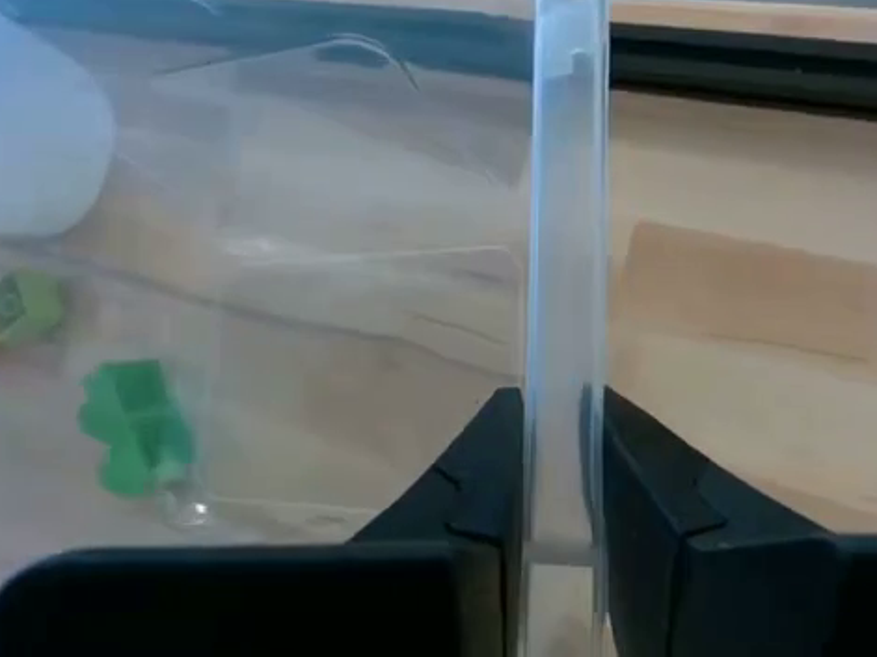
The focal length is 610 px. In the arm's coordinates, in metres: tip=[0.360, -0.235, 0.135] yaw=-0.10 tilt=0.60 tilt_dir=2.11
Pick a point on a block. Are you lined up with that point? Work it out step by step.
Block: pixel (26, 309)
Spot straight below the gripper: (667, 402)
Offset right in the image: about -0.375 m
Offset up in the image: about 0.051 m
Image right, in the arm's axes = (cos(yaw), sin(yaw)) = (cos(-0.10), sin(-0.10)) = (0.995, -0.100)
Image up, in the arm's axes = (-sin(yaw), cos(yaw)) = (0.100, 0.995)
Move = offset right * image right + offset up * image up = -0.375 * (0.995, -0.100) + 0.051 * (0.100, 0.995) = (-0.368, 0.088) m
Goal = tip + move = (0.360, -0.235) + (-0.368, 0.088) = (-0.008, -0.147) m
Length of the move = sqrt((-0.368)^2 + 0.088^2) = 0.378 m
Lined up (within 0.02 m)? 0.378 >= 0.02, so no
